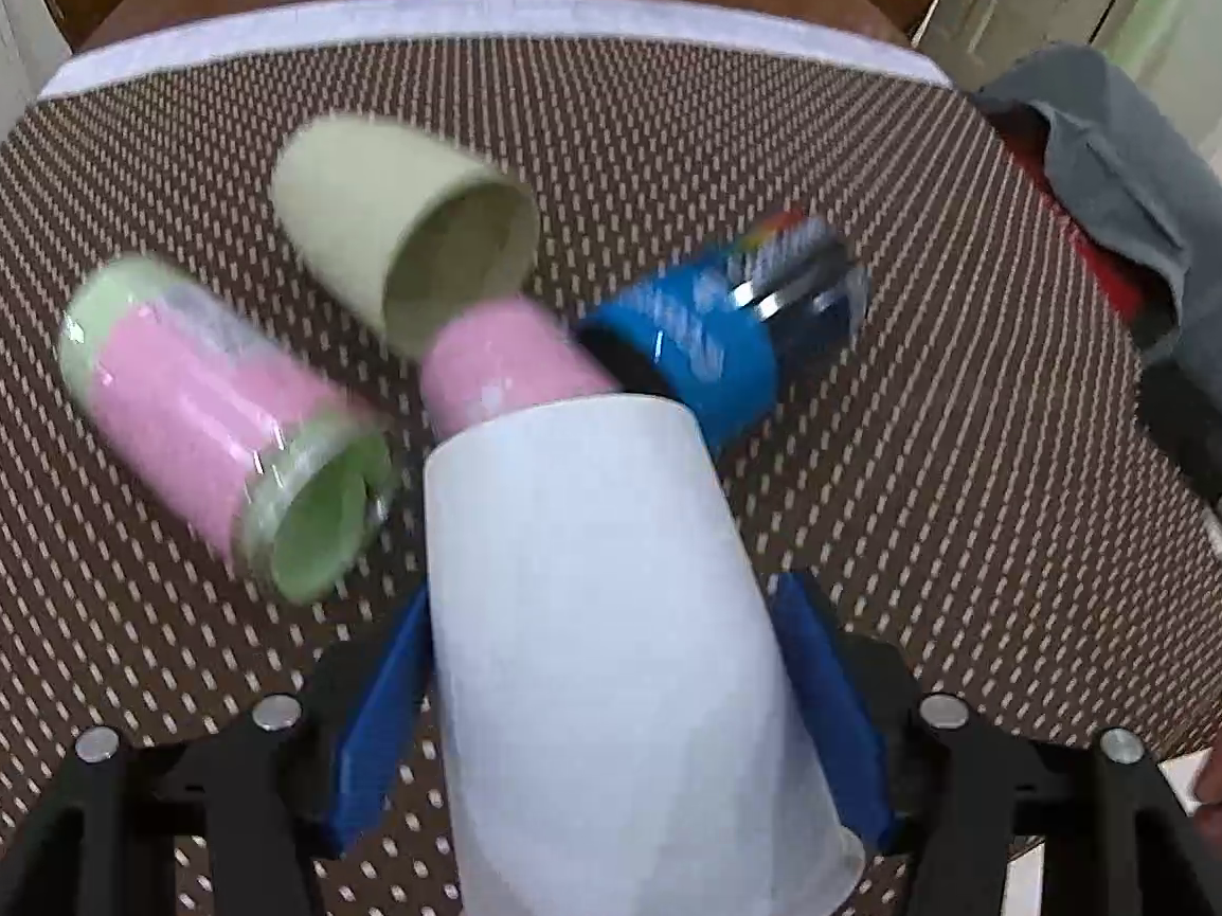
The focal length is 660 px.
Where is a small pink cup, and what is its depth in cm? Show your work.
Position in the image: (503, 356)
Edge pixels: (420, 383), (572, 340)
Size in pixels = √((572 - 420)² + (383 - 340)²) = 158 px
True size ≈ 5.3 cm
Depth = focal length · true size / size in pixels = 660 · 5.3 / 158 = 22.1 cm
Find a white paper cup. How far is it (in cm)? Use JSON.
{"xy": [644, 814], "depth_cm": 8.0}
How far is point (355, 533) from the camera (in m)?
0.21
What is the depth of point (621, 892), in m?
0.07
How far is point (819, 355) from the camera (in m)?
0.25
